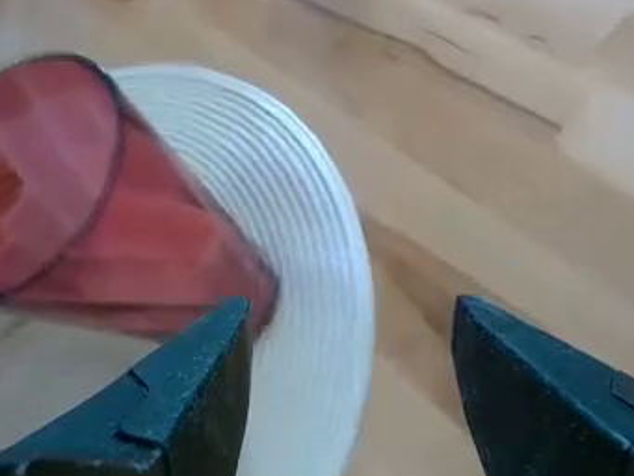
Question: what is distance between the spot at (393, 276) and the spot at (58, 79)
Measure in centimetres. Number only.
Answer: 17.8

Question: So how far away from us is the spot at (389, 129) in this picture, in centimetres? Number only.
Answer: 34.0

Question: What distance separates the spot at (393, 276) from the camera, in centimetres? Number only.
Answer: 30.8

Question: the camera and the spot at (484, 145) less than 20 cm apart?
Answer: No.

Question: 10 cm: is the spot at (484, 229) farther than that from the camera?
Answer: Yes.

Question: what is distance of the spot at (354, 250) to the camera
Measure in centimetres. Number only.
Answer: 31.7

